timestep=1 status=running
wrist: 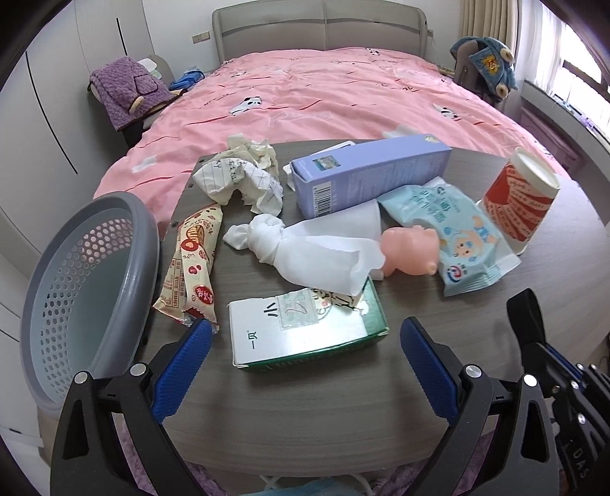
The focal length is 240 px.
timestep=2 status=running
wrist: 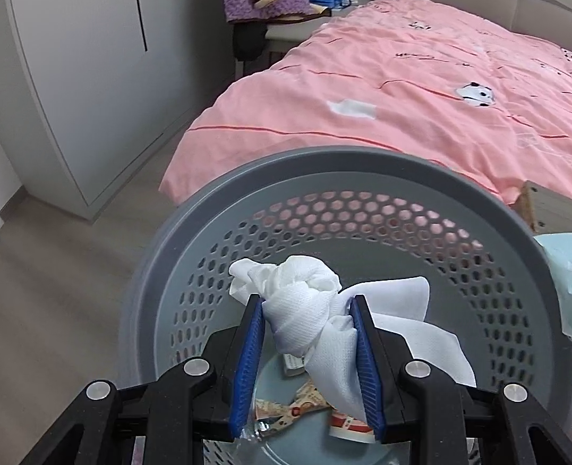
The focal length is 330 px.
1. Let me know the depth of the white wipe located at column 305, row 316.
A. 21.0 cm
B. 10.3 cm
B
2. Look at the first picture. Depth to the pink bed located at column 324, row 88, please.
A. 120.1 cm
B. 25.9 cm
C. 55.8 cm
C
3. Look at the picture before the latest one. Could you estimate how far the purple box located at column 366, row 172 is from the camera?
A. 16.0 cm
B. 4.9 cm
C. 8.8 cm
A
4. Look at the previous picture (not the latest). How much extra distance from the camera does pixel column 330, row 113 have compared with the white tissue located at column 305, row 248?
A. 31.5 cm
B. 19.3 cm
A
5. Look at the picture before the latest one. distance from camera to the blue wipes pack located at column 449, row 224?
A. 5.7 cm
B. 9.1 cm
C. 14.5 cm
C
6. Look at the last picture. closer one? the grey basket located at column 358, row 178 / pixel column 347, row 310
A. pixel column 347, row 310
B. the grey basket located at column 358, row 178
A
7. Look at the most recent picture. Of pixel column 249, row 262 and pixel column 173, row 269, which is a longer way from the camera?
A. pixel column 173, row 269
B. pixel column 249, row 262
A
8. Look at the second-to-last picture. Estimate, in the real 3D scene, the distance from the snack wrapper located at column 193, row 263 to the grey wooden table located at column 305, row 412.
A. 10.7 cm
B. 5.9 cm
A
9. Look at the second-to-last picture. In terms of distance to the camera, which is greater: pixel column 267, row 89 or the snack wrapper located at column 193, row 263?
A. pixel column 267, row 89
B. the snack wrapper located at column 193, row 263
A
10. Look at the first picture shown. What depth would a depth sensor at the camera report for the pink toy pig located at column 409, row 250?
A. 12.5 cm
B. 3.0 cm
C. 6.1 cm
A
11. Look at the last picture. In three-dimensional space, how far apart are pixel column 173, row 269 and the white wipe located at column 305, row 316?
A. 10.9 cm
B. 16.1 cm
A
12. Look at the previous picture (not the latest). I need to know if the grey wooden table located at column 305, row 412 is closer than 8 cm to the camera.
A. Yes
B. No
B
